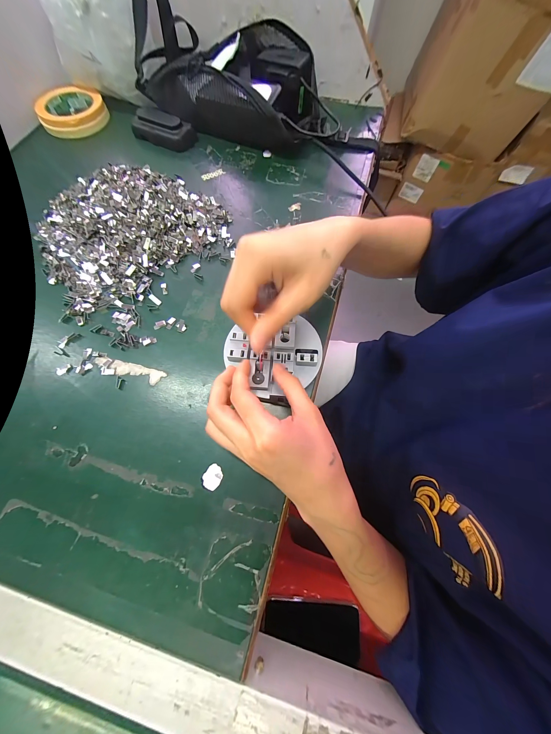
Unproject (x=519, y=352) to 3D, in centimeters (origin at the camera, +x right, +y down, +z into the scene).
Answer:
(17.6, -1.1, 17.1)

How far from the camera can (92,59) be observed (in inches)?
14.64

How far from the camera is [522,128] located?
0.933 meters

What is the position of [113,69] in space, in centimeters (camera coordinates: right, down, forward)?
(-26.1, -47.9, 38.2)

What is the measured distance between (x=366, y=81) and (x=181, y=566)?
0.726m

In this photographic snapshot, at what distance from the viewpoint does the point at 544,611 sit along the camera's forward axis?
0.129 m

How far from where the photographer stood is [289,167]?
1.236 ft

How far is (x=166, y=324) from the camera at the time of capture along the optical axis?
27.9 cm

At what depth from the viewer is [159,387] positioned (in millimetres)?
252

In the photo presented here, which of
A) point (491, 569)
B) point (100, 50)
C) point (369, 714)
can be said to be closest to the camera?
point (491, 569)

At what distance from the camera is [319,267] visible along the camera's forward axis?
0.174m

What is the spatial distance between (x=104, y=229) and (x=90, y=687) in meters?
0.438

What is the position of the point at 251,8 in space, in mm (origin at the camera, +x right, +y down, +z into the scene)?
(-38, -568, 375)

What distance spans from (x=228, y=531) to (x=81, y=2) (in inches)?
27.65

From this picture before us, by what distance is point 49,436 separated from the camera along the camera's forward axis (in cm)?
23.6

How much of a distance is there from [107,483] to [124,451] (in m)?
0.030

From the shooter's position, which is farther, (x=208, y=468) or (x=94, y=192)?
(x=94, y=192)

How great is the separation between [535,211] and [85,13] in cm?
63.1

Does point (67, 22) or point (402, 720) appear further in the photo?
point (67, 22)

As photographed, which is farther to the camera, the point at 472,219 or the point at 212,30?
the point at 212,30

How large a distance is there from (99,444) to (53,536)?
78 mm

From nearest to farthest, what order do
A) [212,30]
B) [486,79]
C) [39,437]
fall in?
[39,437] → [212,30] → [486,79]

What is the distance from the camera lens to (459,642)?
17.1cm
